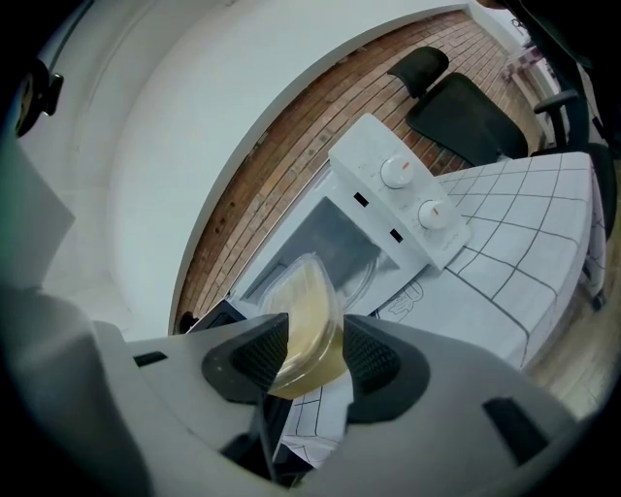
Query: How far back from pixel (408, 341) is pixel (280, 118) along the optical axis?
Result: 0.509 metres
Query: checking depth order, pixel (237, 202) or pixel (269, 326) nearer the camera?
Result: pixel (269, 326)
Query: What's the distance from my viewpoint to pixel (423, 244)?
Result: 0.179 metres
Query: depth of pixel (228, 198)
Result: 0.715 metres
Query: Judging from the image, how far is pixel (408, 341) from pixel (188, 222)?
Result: 0.927 metres
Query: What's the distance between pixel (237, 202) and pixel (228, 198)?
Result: 0.063 metres
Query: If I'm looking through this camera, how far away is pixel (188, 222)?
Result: 0.635 metres
